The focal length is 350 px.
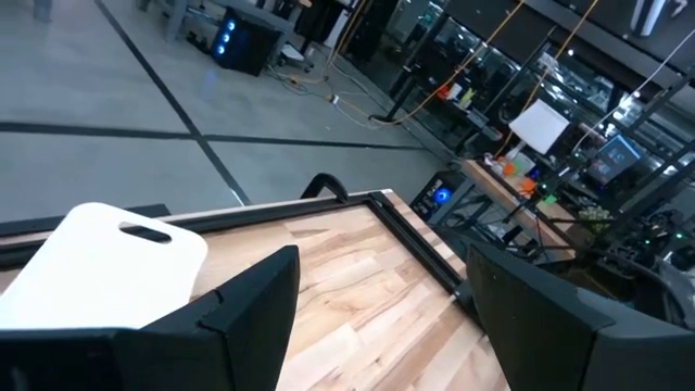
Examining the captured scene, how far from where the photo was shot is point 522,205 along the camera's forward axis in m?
2.017

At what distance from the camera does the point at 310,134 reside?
3356 mm

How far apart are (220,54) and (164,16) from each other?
796 mm

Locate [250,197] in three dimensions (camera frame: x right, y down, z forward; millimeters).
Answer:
(-609, -11, 2126)

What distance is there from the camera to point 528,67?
4.490 metres

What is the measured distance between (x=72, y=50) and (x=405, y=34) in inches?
159.77

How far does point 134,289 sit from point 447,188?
2803 mm

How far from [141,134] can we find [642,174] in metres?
4.171

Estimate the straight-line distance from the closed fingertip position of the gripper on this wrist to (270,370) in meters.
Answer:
0.046

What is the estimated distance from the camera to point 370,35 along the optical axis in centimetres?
533.9

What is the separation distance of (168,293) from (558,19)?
5.467 meters

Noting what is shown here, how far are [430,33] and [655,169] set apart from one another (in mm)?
3027

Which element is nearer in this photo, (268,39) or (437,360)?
(437,360)

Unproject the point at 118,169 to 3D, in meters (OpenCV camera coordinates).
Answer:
(-1.124, -0.141, 1.689)

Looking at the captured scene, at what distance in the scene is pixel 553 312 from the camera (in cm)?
6.7

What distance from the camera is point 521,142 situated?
2284 millimetres

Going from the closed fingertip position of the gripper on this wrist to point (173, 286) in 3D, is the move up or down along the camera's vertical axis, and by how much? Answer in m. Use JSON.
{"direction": "down", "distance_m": 0.075}

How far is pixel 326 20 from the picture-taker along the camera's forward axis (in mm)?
4854

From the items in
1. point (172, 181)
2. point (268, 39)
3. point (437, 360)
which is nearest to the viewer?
point (437, 360)

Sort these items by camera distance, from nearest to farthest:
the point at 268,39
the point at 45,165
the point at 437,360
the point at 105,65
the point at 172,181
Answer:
the point at 437,360 < the point at 45,165 < the point at 172,181 < the point at 105,65 < the point at 268,39

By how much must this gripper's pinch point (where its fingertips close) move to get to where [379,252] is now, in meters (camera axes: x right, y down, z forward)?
(0.053, 0.099, 0.670)

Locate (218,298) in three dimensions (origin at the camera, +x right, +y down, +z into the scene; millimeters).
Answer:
(-26, 20, 70)

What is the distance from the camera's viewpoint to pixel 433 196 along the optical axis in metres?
3.036

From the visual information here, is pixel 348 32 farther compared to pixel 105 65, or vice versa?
pixel 348 32

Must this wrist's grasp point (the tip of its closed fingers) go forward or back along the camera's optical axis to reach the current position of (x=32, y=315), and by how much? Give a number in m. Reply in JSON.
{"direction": "forward", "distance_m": 0.183}

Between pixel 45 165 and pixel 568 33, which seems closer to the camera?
pixel 45 165

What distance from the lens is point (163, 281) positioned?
0.378 metres
